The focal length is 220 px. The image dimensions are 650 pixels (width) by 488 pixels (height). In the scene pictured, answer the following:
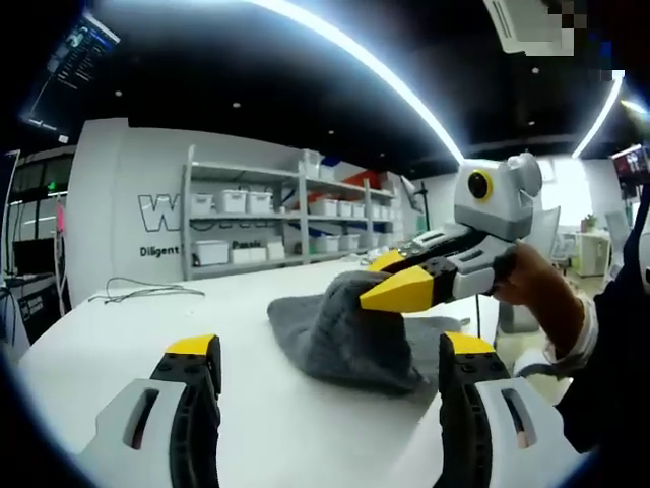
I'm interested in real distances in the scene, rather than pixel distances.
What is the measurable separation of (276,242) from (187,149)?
6.485 feet

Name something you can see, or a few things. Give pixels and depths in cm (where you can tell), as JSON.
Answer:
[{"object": "loose cable", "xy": [142, 293]}, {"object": "grey towel", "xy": [340, 329], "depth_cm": 16.6}, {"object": "long white table", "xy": [122, 336]}]

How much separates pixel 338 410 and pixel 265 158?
3.748m

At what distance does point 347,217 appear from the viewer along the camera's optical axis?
3773mm

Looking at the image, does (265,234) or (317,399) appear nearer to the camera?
(317,399)

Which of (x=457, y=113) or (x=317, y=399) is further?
(x=457, y=113)

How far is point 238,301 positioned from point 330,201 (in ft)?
9.961

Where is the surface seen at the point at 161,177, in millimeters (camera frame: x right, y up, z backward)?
(-2266, 882, -2162)

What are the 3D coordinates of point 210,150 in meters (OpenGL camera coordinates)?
(-1.793, 1.383, -2.686)

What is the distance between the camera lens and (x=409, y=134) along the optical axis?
3.735 m

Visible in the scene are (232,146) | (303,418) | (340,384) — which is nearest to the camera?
(303,418)

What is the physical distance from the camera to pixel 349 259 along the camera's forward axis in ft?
5.134

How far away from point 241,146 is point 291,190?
1194 millimetres

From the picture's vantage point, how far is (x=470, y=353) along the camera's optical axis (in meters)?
0.077

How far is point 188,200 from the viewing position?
189.4 cm

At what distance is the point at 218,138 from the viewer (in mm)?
2759

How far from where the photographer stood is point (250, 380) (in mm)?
220

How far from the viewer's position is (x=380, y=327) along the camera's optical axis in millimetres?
157
